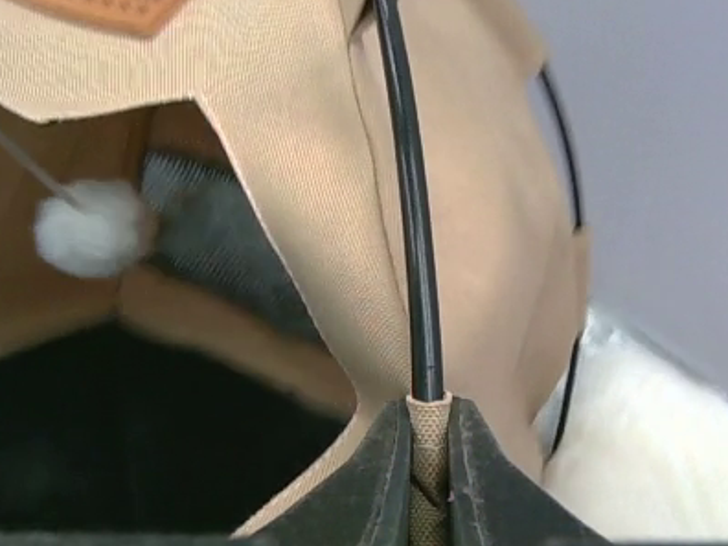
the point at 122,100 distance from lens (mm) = 163
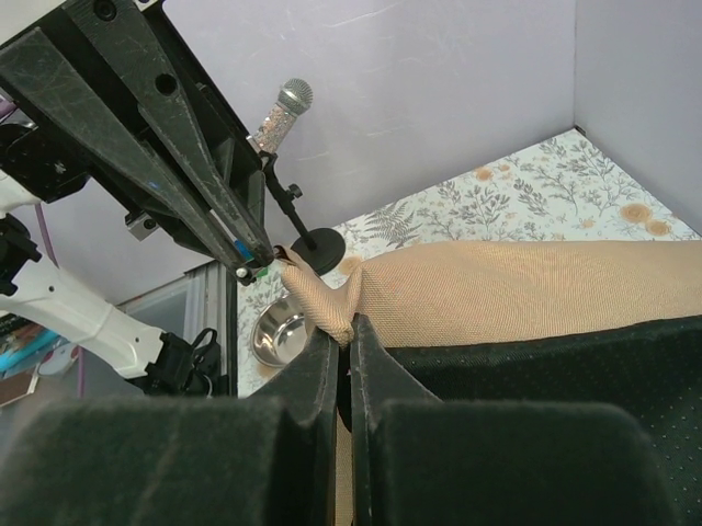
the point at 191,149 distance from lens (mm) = 163
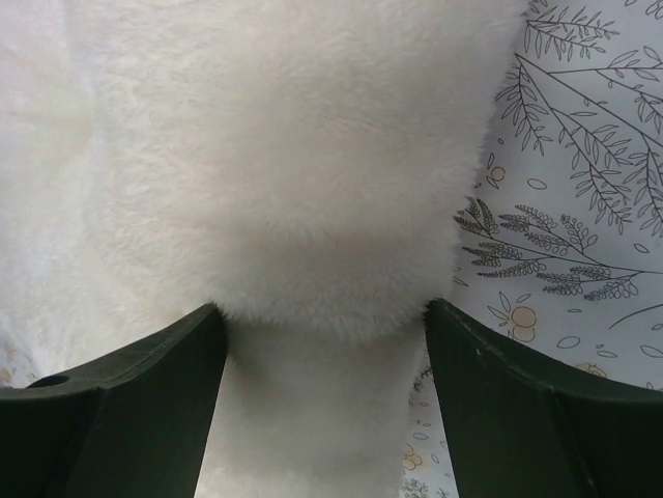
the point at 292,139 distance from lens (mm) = 122
